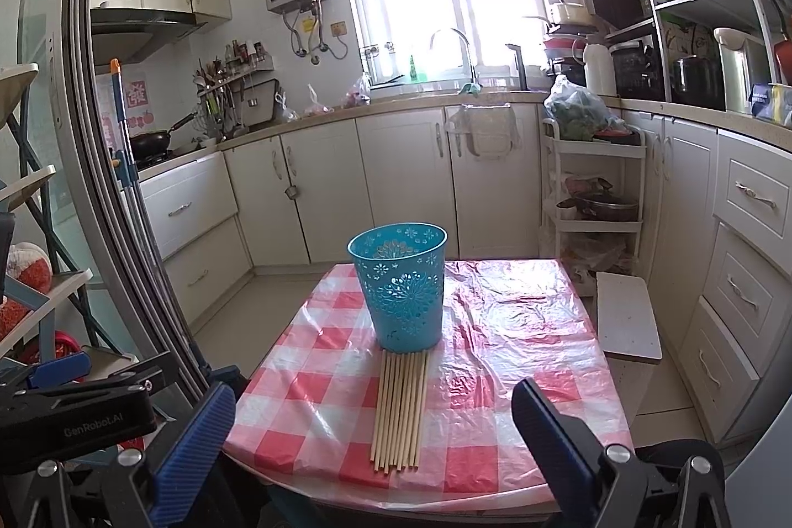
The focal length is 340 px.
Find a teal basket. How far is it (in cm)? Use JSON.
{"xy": [400, 260], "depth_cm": 40.2}
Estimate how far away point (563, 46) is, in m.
1.017
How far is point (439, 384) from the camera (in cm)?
42.3
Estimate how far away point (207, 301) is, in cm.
150.3
